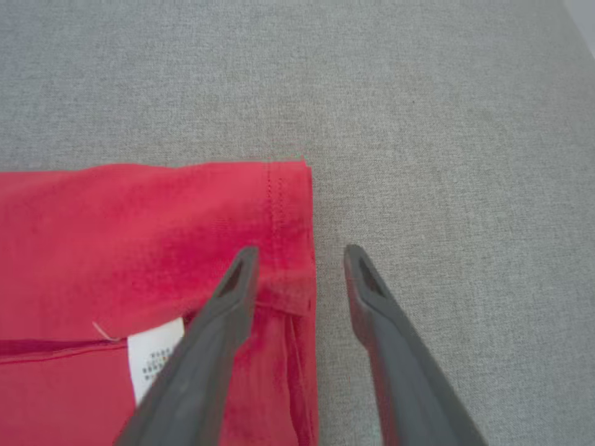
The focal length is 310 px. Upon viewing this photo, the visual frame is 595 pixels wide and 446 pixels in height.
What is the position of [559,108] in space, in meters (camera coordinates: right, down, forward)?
(0.177, -0.078, 0.198)

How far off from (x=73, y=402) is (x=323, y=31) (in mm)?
237

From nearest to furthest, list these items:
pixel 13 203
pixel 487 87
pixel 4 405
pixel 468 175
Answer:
pixel 4 405, pixel 13 203, pixel 468 175, pixel 487 87

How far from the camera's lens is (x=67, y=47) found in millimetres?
185

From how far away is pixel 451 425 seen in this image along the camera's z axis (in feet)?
0.163

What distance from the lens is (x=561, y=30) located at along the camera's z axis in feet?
0.763

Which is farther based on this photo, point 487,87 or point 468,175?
point 487,87

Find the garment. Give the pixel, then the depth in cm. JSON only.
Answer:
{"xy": [100, 235], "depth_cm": 14.0}

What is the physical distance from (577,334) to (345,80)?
19.1 centimetres

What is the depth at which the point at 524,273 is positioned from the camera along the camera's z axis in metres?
0.154

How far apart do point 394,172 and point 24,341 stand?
192mm

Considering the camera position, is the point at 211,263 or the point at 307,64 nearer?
the point at 211,263

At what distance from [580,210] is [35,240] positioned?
11.38 inches

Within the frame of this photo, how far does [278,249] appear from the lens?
0.139 meters

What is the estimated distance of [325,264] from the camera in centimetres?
14.9

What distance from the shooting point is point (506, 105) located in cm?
19.2

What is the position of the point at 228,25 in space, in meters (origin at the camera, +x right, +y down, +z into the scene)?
(-0.042, -0.122, 0.196)

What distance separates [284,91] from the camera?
18.0 centimetres
